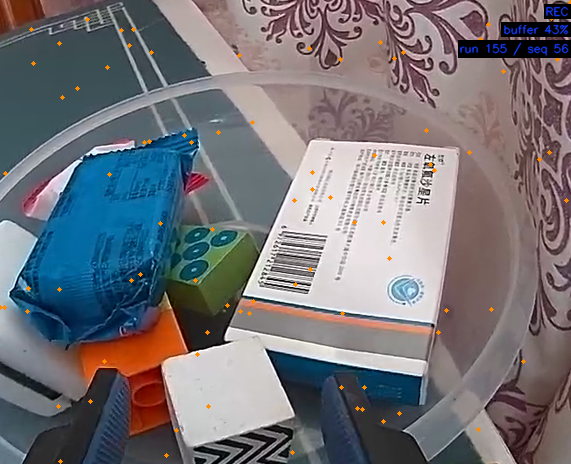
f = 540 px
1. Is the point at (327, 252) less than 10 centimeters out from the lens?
nope
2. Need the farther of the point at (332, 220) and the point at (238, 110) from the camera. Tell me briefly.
Farther: the point at (238, 110)
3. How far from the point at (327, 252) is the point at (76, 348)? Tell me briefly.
roughly 8.6 centimeters
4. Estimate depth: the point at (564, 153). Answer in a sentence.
That's 12.5 centimeters.
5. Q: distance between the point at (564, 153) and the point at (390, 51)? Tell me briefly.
Around 14.5 centimeters.
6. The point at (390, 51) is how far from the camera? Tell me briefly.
Close to 25.1 centimeters.
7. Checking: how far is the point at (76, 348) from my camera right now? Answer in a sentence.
It's roughly 15.0 centimeters from the lens.
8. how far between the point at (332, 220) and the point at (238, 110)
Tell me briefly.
11.5 centimeters or so.
